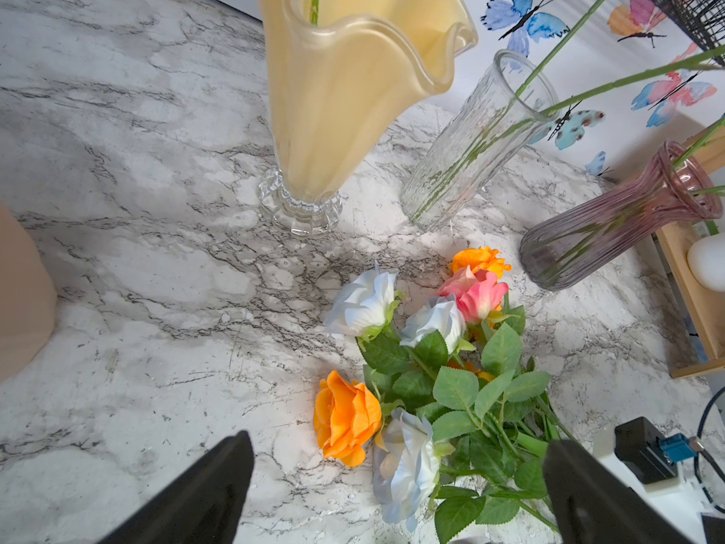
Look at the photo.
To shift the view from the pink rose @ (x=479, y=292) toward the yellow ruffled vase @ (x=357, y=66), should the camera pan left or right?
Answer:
left
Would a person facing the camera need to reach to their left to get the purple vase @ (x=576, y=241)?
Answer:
yes
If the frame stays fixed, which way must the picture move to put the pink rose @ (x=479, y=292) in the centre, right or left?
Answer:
left
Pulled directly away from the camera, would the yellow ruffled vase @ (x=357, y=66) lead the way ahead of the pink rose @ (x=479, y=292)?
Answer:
no
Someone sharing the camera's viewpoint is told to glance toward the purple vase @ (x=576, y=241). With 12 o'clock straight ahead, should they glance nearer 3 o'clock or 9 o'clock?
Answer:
3 o'clock
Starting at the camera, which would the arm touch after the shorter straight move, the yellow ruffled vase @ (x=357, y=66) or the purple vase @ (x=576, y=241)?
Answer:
the yellow ruffled vase
